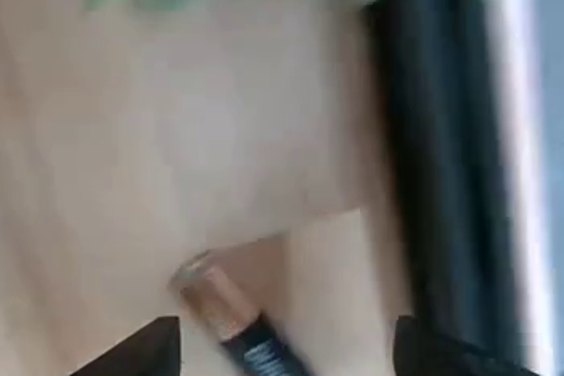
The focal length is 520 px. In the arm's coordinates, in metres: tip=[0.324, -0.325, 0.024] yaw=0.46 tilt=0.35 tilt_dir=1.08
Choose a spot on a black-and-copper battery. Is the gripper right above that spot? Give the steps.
Black-and-copper battery: at (261, 354)
Spot straight below the gripper: (246, 304)
Error right in the image ~ 0.004 m
Error up in the image ~ -0.014 m
Image right, in the arm's axes = (cos(yaw), sin(yaw)) = (cos(0.46), sin(0.46)) = (0.896, 0.444)
Image up, in the arm's axes = (-sin(yaw), cos(yaw)) = (-0.444, 0.896)
Move = error right * image right + error up * image up = 0.004 * (0.896, 0.444) + (-0.014) * (-0.444, 0.896) = (0.010, -0.011) m
Target = tip + move = (0.324, -0.325) + (0.010, -0.011) = (0.334, -0.336) m
Distance to move = sqrt(0.010**2 + (-0.011)**2) = 0.015 m
Lined up (within 0.02 m)? 0.015 < 0.02, so yes
